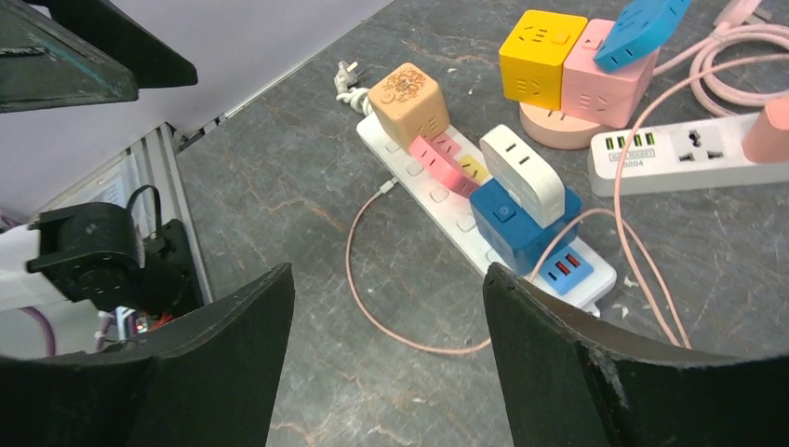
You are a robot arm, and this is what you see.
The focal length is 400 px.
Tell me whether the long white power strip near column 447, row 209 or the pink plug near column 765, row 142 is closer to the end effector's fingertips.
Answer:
long white power strip
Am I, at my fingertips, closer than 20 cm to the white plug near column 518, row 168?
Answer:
yes
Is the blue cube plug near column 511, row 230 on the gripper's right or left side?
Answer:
right
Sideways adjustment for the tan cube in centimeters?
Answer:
right: 1.5
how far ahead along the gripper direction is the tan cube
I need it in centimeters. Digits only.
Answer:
24.3
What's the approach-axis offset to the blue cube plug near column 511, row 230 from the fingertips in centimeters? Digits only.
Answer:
9.5
